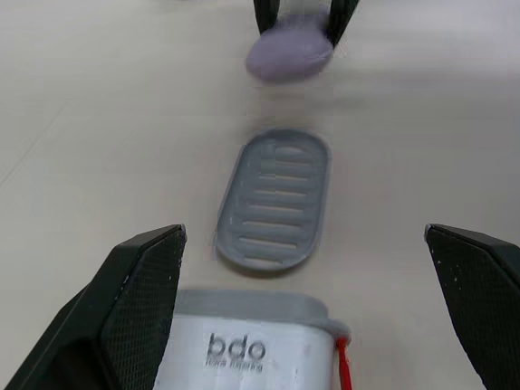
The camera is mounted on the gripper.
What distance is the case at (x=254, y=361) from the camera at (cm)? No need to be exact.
11
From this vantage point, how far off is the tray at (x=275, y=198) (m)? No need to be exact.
0.20
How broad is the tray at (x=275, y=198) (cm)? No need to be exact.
6
